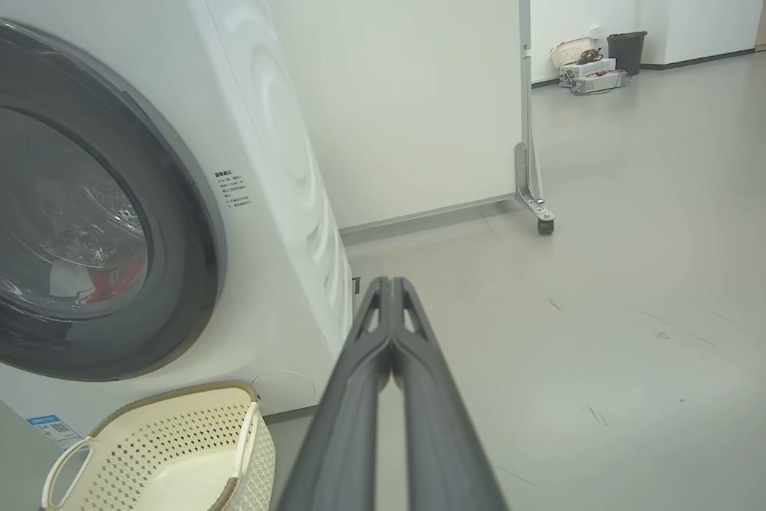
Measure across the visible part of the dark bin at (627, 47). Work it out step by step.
Physical size ~ 27.3 cm
Edge pixels: (626, 32), (630, 75)
Size in the image = sqrt((630 - 626)**2 + (75 - 32)**2) = 43 px
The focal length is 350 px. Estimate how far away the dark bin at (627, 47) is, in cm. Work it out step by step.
Depth = focal length * physical size / size in the image = 350 * 27.3 / 43 = 222.2 cm
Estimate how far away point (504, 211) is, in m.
1.18
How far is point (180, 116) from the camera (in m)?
0.36
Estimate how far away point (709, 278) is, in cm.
73.7
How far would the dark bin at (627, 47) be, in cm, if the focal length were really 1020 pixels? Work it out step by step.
Depth = focal length * physical size / size in the image = 1020 * 27.3 / 43 = 647.6 cm
